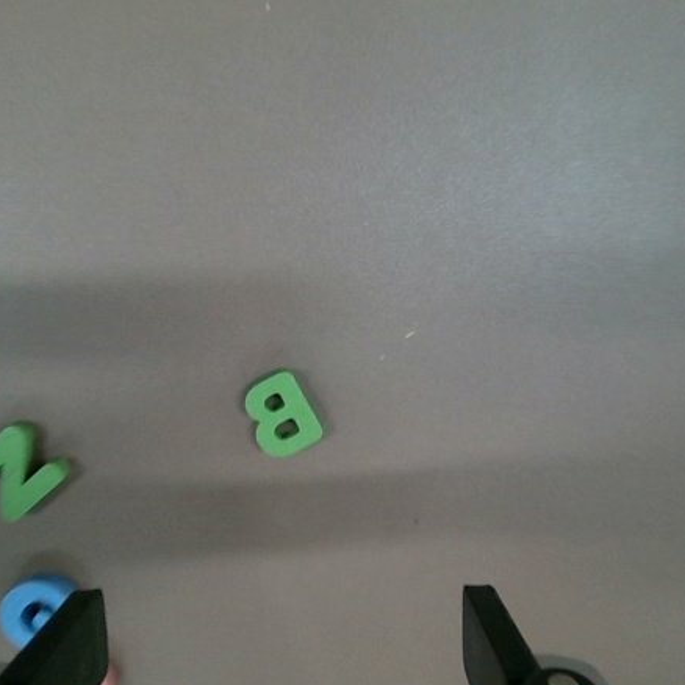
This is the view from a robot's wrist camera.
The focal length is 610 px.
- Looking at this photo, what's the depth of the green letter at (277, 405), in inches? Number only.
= 9.5
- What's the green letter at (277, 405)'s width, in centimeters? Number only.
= 2.3
